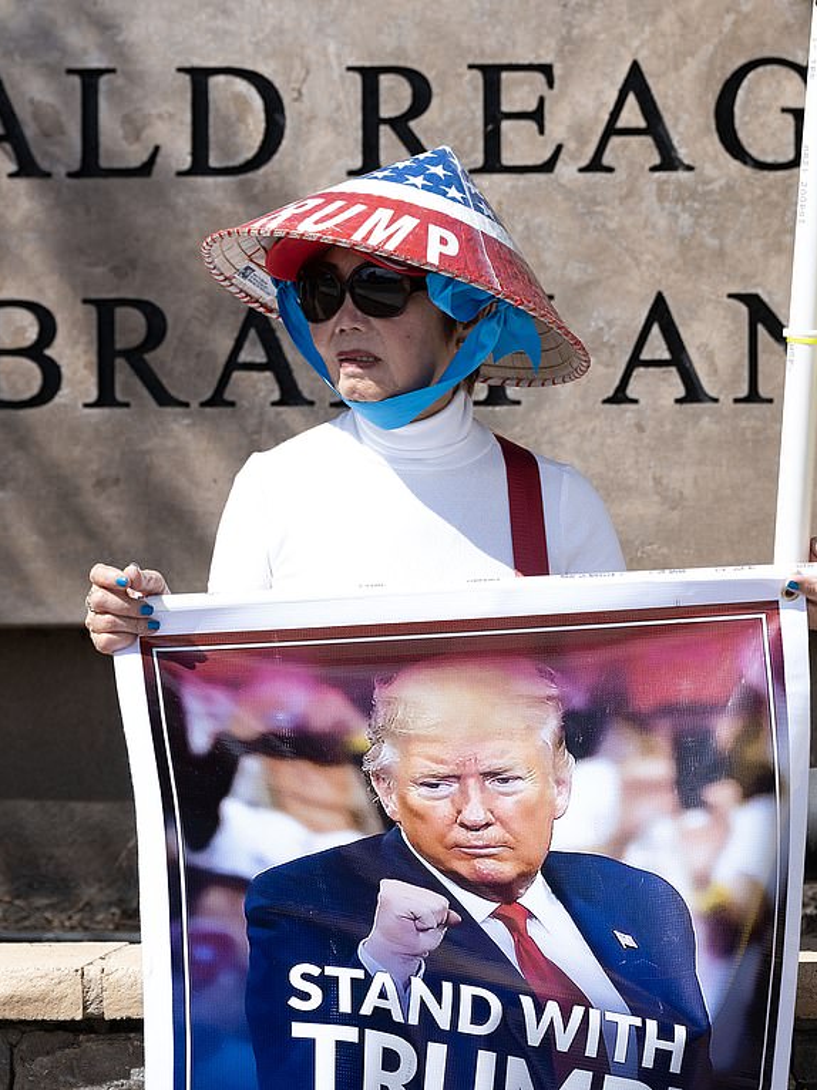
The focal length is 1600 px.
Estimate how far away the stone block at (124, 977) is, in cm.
295.3
